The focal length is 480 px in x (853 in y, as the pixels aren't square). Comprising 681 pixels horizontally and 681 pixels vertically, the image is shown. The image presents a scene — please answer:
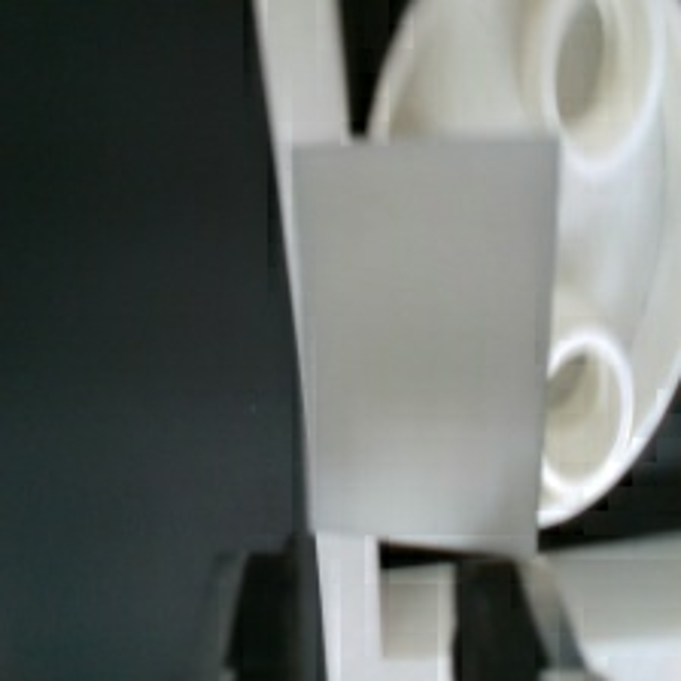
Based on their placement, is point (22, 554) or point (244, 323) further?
point (22, 554)

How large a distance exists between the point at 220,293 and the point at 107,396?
0.052 meters

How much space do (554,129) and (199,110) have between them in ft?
0.365

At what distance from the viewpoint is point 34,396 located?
18.8cm

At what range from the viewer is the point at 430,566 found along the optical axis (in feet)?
0.643

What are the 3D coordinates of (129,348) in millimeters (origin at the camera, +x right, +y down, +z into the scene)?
(-81, 3, 182)

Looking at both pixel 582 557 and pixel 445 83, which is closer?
pixel 445 83

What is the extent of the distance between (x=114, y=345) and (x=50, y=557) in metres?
0.066

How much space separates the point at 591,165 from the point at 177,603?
181mm

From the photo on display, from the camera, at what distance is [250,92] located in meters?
0.160

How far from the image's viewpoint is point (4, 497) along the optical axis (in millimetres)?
198

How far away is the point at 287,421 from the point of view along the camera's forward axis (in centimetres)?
18.5

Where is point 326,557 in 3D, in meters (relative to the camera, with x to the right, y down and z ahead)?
(-0.006, 0.043, 0.164)

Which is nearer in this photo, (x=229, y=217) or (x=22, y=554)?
(x=229, y=217)

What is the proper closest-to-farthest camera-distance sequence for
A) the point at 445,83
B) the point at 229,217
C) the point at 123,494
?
the point at 445,83
the point at 229,217
the point at 123,494

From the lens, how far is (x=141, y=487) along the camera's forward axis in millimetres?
194

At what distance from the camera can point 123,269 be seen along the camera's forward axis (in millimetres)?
175

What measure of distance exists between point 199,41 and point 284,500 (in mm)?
101

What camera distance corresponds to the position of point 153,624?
0.208 m

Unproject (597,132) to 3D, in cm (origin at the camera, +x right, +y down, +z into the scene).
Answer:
(7.3, -3.3, 14.0)

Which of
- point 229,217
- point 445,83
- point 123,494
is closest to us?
point 445,83

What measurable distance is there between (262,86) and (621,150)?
0.355 ft

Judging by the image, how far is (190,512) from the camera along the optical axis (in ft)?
0.642
